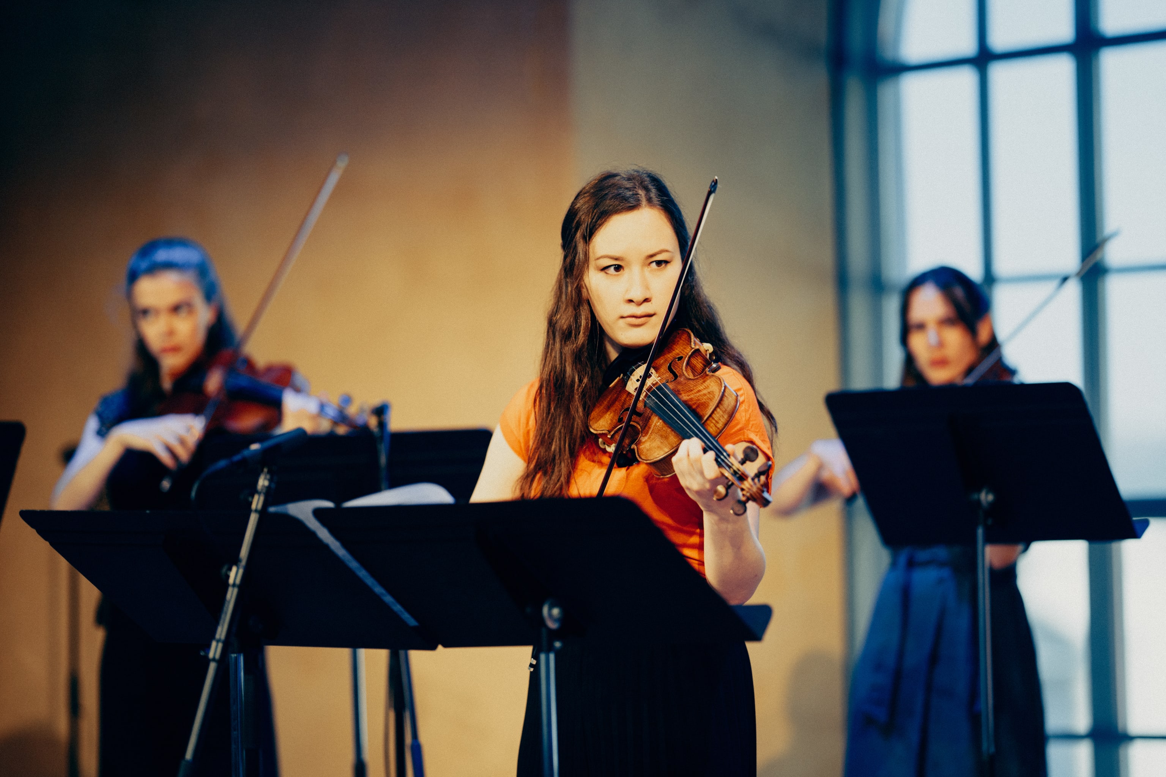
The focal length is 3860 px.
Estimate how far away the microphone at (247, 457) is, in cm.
608.1
